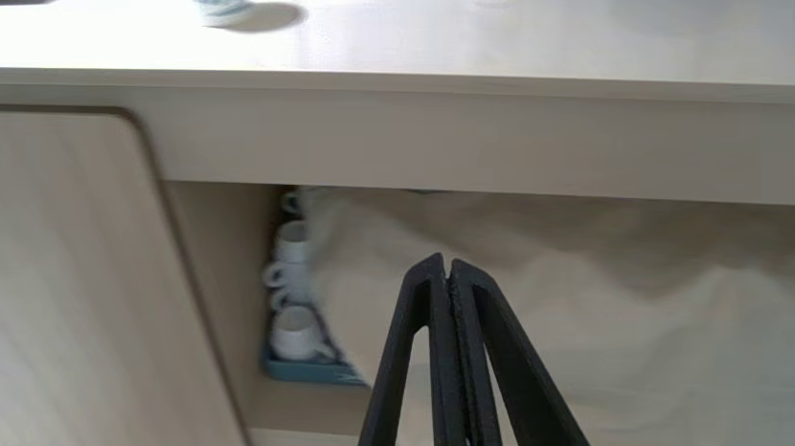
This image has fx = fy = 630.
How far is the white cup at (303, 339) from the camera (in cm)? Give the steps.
Actual size: about 7.3 cm
Endpoints: (303, 306), (303, 360)
Apparent size = 360 - 306 = 54 px
Depth = focal length * actual size / apparent size = 630 * 7.3 / 54 = 85.2 cm
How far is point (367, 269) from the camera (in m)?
0.789
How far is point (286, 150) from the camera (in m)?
0.521
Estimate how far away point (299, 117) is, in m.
0.496
